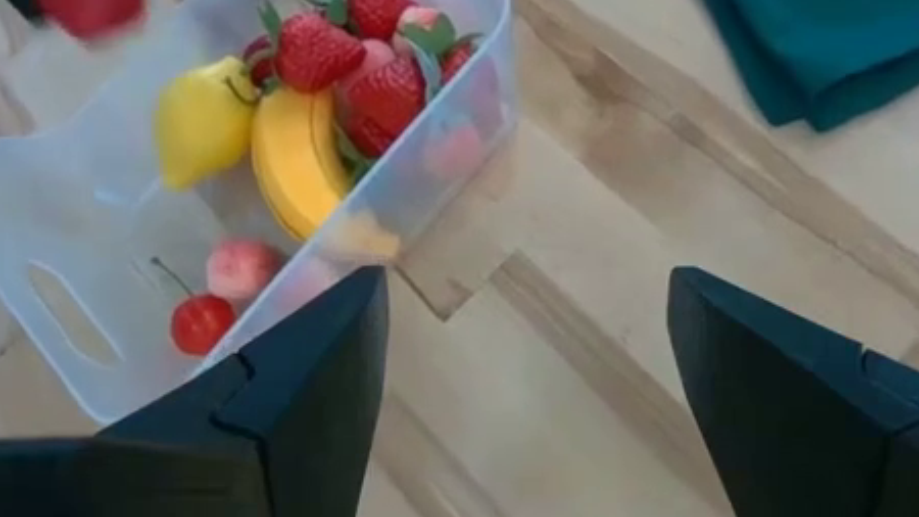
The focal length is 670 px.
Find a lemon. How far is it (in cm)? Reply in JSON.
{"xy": [201, 119], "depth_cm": 28.3}
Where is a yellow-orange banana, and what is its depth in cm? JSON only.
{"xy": [301, 158], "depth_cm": 27.1}
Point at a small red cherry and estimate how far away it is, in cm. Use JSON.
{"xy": [201, 323], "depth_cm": 27.0}
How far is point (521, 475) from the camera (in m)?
0.250
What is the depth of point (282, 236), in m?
0.300
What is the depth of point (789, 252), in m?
0.255
